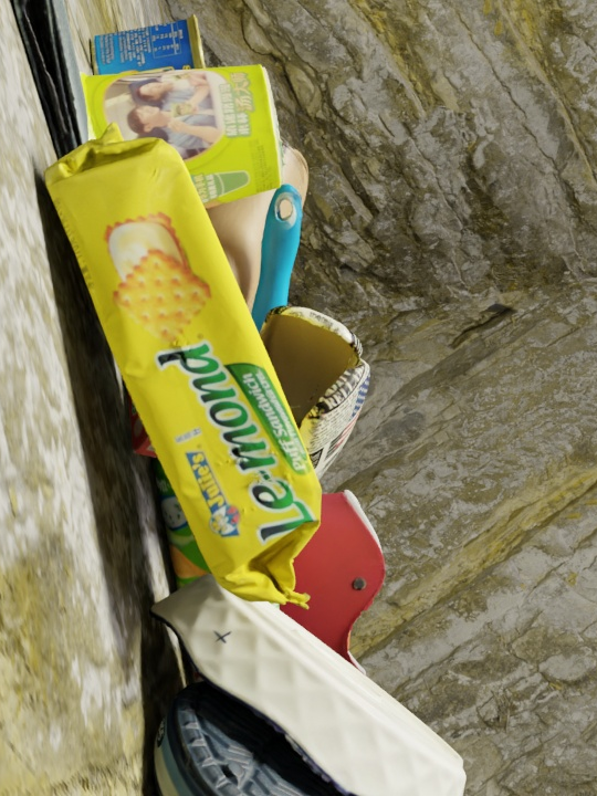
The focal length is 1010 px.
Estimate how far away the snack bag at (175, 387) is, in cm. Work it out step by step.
Edge pixels: (101, 136), (300, 605)
Actual size ≈ 26.5 cm
Apparent size = √((300 − 101)² + (605 − 136)²) = 509 px
Depth = focal length × actual size ÷ apparent size = 1010 × 26.5 ÷ 509 = 52.6 cm
